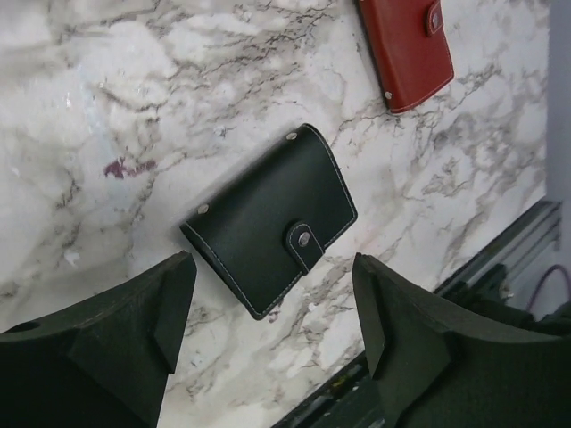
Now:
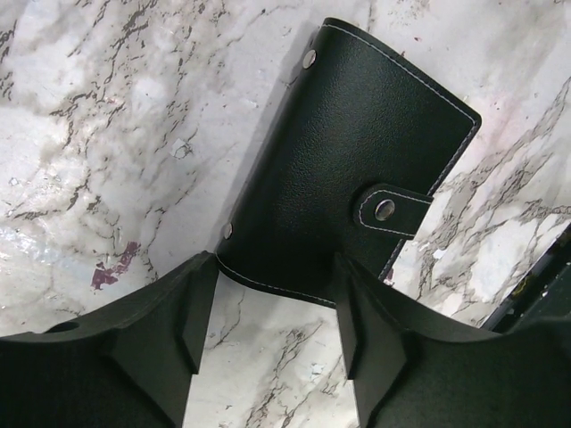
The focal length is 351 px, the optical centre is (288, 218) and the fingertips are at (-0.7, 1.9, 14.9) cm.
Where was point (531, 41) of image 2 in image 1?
[389, 206]
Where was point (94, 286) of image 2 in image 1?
[104, 171]
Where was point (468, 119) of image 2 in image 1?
[352, 211]
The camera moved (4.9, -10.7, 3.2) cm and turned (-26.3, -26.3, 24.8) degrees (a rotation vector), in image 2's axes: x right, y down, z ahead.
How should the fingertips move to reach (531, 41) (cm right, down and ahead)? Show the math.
In image 1: (389, 206)
Lens distortion: small
With the camera's turn undone = (389, 206) rotated by (26.3, 26.3, -24.8) degrees = (581, -120)
Disparity in y = -120 - 41 = -161 px
Pixels from centre = -120 - 218 = -338 px
Depth = (focal length * move down - pixels from centre * move ahead) / disparity = (351 * (-10.7) - (-338) * 3.2) / (-161) = (-3755.7 - (-1081.6)) / (-161) = -2674.1 / (-161) = 16.6 cm
Right of the camera: about 11.7 cm
Down from the camera: about -8.5 cm
Offset = (right, down, depth) - fingertips = (11.7, -8.5, 16.6) - (-0.7, 1.9, 14.9) = (12.4, -10.4, 1.7) cm
Would the fingertips close on that exact spot? no
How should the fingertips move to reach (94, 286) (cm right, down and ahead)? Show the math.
In image 1: (104, 171)
Lens distortion: small
With the camera's turn undone = (104, 171) rotated by (26.3, 26.3, -24.8) degrees = (229, 59)
Disparity in y = 59 - 286 = -227 px
Pixels from centre = 59 - 218 = -159 px
Depth = (focal length * move down - pixels from centre * move ahead) / disparity = (351 * (-10.7) - (-159) * 3.2) / (-227) = (-3755.7 - (-508.8)) / (-227) = -3246.9 / (-227) = 14.3 cm
Right of the camera = (x - centre x) * depth / focal length = (94 - 288) * 14.3 / 351 = -7.9 cm
Down from the camera = (y - centre y) * depth / focal length = (286 - 218) * 14.3 / 351 = 2.8 cm
Offset = (right, down, depth) - fingertips = (-7.9, 2.8, 14.3) - (-0.7, 1.9, 14.9) = (-7.2, 0.9, -0.6) cm
Would the fingertips close on that exact spot? no
